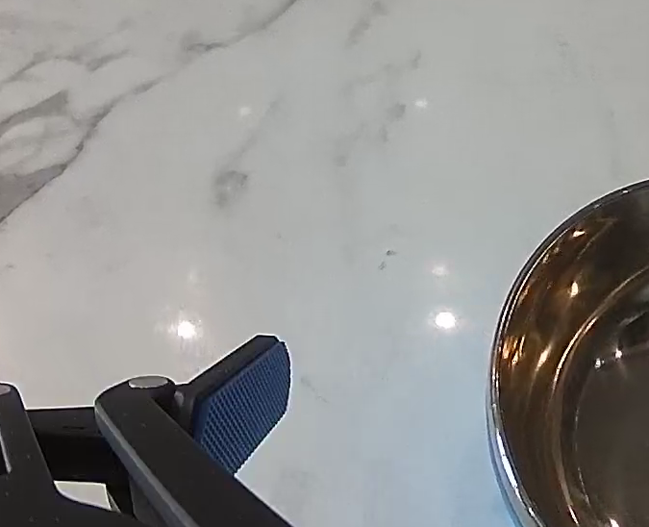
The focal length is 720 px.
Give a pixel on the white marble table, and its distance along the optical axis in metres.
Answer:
[375,75], 0.330 metres

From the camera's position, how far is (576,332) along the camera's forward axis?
0.595 feet

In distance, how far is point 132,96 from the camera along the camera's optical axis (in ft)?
1.111

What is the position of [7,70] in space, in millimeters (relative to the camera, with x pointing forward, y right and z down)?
(369, -184, -100)

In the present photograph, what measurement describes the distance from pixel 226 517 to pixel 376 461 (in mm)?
145

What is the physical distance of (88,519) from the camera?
0.227ft

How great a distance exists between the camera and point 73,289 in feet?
0.872

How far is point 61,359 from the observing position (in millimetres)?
246

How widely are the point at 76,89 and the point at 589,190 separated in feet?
0.835

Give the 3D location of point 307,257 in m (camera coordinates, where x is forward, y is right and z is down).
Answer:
(0.264, -0.006, -0.002)

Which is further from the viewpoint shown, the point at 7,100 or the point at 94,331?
the point at 7,100

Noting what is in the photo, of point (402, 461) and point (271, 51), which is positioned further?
point (271, 51)

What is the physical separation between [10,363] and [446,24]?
10.40 inches

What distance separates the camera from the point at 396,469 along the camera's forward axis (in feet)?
0.684

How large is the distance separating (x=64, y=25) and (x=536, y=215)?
0.297 meters

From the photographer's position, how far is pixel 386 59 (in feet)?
1.113

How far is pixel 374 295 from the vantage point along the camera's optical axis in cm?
25.0

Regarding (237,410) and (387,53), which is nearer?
(237,410)
